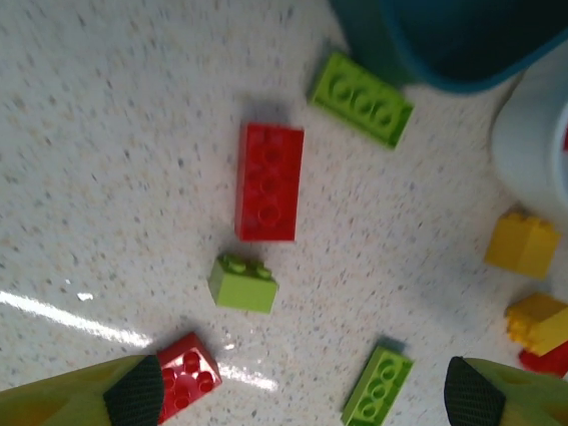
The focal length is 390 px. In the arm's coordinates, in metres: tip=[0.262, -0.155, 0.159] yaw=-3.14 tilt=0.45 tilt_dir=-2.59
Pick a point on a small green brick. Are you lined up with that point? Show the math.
Small green brick: pixel (242, 283)
Spot straight below the gripper: (206, 235)
Error right in the picture ≈ 0.013 m
Error up in the picture ≈ -0.020 m
Picture right, in the arm's axes = (cos(yaw), sin(yaw)) = (cos(-3.14), sin(-3.14)) = (-1.000, -0.002)
Picture up, in the arm's axes = (-sin(yaw), cos(yaw)) = (0.002, -1.000)
Move = error right · picture right + error up · picture up = 0.013 · (-1.000, -0.002) + (-0.020) · (0.002, -1.000) = (-0.013, 0.020) m
New position = tip + move = (0.262, -0.155) + (-0.013, 0.020) = (0.249, -0.135) m
Distance to move = √((-0.013)² + 0.020²) = 0.024 m
Lined up (within 0.02 m)? 0.024 ≥ 0.02, so no
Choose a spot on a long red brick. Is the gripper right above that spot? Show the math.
Long red brick: pixel (268, 181)
Spot straight below the gripper: (206, 235)
Error right in the picture ≈ 0.032 m
Error up in the picture ≈ 0.032 m
Picture right, in the arm's axes = (cos(yaw), sin(yaw)) = (cos(-3.14), sin(-3.14)) = (-1.000, -0.002)
Picture up, in the arm's axes = (-sin(yaw), cos(yaw)) = (0.002, -1.000)
Move = error right · picture right + error up · picture up = 0.032 · (-1.000, -0.002) + 0.032 · (0.002, -1.000) = (-0.032, -0.032) m
New position = tip + move = (0.262, -0.155) + (-0.032, -0.032) = (0.230, -0.187) m
Distance to move = √((-0.032)² + (-0.032)²) = 0.045 m
Lined up (within 0.02 m)? 0.045 ≥ 0.02, so no
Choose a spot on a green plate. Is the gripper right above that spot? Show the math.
Green plate: pixel (362, 98)
Spot straight below the gripper: (206, 235)
Error right in the picture ≈ 0.095 m
Error up in the picture ≈ 0.079 m
Picture right, in the arm's axes = (cos(yaw), sin(yaw)) = (cos(-3.14), sin(-3.14)) = (-1.000, -0.002)
Picture up, in the arm's axes = (-sin(yaw), cos(yaw)) = (0.002, -1.000)
Move = error right · picture right + error up · picture up = 0.095 · (-1.000, -0.002) + 0.079 · (0.002, -1.000) = (-0.095, -0.079) m
New position = tip + move = (0.262, -0.155) + (-0.095, -0.079) = (0.167, -0.234) m
Distance to move = √((-0.095)² + (-0.079)²) = 0.124 m
Lined up (within 0.02 m)? 0.124 ≥ 0.02, so no
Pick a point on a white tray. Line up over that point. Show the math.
White tray: pixel (539, 163)
Spot straight below the gripper: (206, 235)
Error right in the picture ≈ 0.199 m
Error up in the picture ≈ 0.041 m
Picture right, in the arm's axes = (cos(yaw), sin(yaw)) = (cos(-3.14), sin(-3.14)) = (-1.000, -0.002)
Picture up, in the arm's axes = (-sin(yaw), cos(yaw)) = (0.002, -1.000)
Move = error right · picture right + error up · picture up = 0.199 · (-1.000, -0.002) + 0.041 · (0.002, -1.000) = (-0.199, -0.041) m
New position = tip + move = (0.262, -0.155) + (-0.199, -0.041) = (0.063, -0.196) m
Distance to move = √((-0.199)² + (-0.041)²) = 0.203 m
Lined up before moving (within 0.02 m)? 0.203 ≥ 0.02, so no
